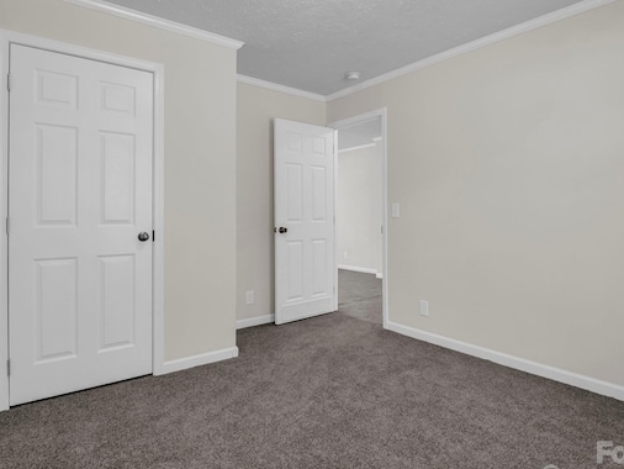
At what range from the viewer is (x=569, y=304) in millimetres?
2621

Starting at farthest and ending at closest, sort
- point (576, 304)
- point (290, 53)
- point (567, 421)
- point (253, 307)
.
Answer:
point (253, 307)
point (290, 53)
point (576, 304)
point (567, 421)

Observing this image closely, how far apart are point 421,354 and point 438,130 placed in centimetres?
188

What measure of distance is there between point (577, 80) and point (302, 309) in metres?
3.16

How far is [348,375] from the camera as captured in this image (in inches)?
112

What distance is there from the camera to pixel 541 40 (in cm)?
268

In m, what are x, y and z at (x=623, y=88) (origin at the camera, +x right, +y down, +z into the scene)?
(1.89, -0.88, 2.31)

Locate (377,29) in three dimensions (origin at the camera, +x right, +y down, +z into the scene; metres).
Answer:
(0.49, -1.50, 2.85)

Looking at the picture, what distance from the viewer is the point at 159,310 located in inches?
114

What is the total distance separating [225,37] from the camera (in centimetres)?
305

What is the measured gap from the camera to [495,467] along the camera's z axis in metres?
1.81

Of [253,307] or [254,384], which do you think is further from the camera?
[253,307]

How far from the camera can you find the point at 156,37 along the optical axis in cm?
281

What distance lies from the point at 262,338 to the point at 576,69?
3.21 metres

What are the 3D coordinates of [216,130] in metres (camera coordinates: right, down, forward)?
(-0.73, -0.81, 3.10)

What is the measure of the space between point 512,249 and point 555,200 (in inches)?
18.5

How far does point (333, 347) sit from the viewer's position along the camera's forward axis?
136 inches

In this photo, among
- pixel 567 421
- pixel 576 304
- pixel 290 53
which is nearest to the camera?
pixel 567 421

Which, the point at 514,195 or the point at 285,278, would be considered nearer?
the point at 514,195

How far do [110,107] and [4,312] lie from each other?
4.51 feet

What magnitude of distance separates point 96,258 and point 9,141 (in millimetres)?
831

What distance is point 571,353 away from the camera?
8.61 ft

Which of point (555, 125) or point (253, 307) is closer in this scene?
point (555, 125)
